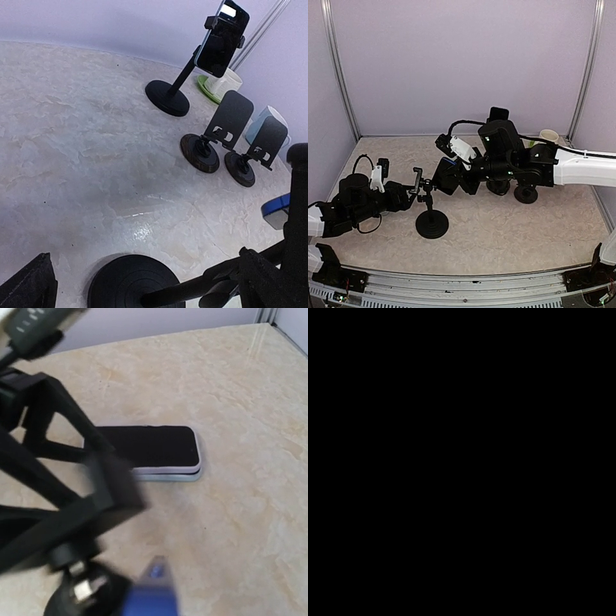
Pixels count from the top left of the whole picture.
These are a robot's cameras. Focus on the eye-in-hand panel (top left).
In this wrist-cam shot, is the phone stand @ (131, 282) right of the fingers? No
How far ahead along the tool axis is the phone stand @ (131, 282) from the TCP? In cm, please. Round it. 7
